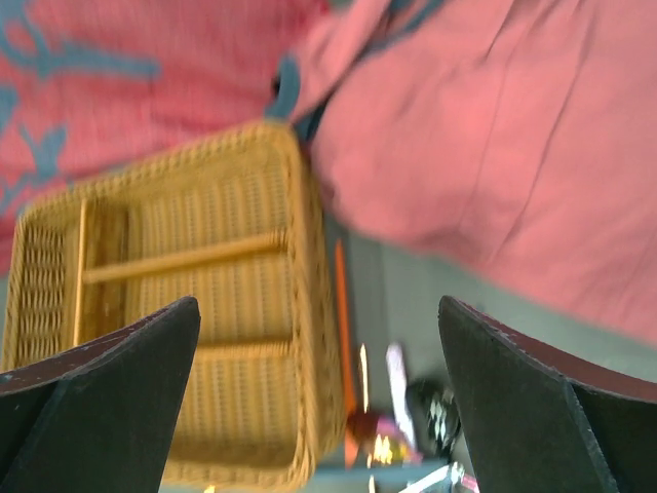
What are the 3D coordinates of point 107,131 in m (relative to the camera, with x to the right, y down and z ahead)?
(-0.219, -0.116, 0.394)

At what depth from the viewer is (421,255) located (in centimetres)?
33.2

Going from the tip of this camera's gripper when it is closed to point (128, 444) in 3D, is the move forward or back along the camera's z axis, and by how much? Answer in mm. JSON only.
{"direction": "back", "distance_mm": 54}

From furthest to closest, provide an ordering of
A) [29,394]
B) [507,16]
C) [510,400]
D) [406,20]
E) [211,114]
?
[211,114] > [406,20] > [507,16] > [510,400] > [29,394]

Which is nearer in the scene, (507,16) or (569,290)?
(569,290)

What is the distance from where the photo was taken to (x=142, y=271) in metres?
0.405

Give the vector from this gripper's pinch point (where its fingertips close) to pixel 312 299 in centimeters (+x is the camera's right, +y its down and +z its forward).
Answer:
(-0.8, 1.8, 16.2)

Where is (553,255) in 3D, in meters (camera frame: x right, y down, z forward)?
(0.161, 0.004, 0.286)

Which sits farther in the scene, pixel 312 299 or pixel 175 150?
pixel 175 150

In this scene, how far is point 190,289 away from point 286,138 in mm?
195

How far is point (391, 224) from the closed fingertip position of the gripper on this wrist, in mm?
188

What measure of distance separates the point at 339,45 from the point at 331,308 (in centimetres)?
22.6

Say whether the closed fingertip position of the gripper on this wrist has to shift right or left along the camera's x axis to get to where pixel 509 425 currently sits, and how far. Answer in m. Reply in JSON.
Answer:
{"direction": "right", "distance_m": 0.046}

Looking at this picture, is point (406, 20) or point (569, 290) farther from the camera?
point (406, 20)

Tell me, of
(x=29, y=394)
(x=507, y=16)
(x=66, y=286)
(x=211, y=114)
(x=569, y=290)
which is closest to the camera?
(x=29, y=394)

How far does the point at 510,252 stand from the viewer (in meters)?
0.296

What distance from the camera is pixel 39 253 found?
0.492 m

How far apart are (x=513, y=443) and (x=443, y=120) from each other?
0.902ft

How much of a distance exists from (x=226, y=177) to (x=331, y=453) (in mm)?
281

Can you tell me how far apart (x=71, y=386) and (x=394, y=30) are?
1.203 feet

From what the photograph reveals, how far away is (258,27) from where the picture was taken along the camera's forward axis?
343 mm

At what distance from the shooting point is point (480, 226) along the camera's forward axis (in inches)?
11.28

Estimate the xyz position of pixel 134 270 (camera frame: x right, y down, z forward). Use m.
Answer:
(-0.192, 0.021, 0.397)

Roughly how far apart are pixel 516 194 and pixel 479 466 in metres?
0.236

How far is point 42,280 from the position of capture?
491mm

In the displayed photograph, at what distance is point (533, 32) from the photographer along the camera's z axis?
0.303 meters

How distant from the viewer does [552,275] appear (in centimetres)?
28.4
